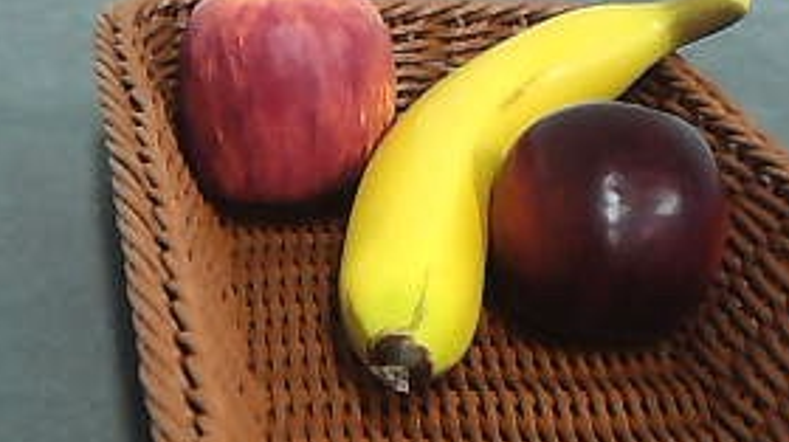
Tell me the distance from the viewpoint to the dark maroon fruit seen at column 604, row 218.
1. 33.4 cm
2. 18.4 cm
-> 1. 33.4 cm
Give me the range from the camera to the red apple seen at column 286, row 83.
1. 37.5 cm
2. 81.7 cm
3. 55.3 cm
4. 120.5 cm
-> 1. 37.5 cm
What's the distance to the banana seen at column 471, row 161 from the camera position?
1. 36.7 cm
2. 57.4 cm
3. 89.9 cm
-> 1. 36.7 cm
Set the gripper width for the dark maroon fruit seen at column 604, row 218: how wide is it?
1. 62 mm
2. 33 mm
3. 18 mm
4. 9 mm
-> 1. 62 mm
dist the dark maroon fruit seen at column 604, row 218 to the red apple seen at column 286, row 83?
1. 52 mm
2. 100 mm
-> 2. 100 mm
